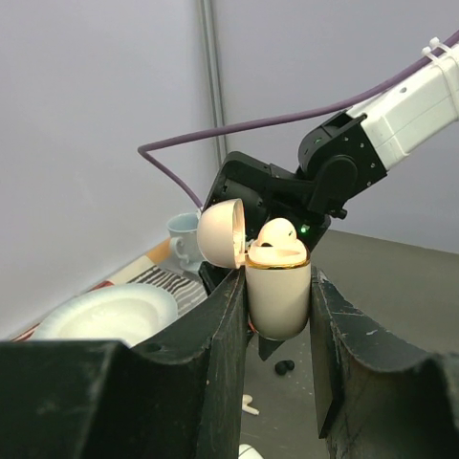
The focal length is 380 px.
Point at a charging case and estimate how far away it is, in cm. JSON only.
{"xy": [274, 262], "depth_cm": 11.8}
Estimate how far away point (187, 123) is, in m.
0.902
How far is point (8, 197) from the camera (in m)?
0.585
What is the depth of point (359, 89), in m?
0.783
